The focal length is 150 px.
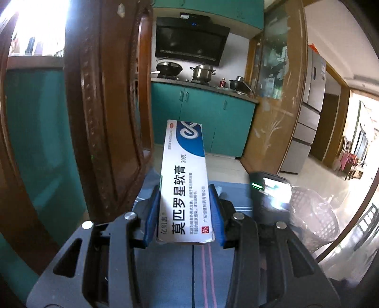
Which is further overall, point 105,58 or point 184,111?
point 184,111

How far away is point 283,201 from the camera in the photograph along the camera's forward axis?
15.6cm

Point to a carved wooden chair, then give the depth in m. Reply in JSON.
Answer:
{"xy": [100, 107], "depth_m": 0.151}

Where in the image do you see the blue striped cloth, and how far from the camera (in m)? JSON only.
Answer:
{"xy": [222, 269], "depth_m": 0.197}

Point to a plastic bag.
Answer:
(313, 220)

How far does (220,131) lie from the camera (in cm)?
163.4

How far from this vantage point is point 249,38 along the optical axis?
1.524 m

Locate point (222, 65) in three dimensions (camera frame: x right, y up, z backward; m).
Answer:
(0.544, 1.231, -1.746)

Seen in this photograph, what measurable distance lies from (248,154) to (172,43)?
1715 mm

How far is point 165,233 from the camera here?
91 mm

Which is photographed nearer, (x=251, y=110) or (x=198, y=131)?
(x=198, y=131)

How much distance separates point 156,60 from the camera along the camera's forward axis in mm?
1541

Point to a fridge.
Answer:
[310,111]

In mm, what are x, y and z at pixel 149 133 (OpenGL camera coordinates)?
(-95, 53, -390)

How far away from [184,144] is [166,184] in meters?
0.047

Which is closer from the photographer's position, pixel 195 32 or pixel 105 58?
pixel 105 58

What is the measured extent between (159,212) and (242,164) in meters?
1.773

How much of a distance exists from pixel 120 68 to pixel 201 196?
225 mm

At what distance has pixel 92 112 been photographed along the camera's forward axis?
137 mm

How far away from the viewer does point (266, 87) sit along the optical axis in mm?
1314

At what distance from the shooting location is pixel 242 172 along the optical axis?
1530 mm
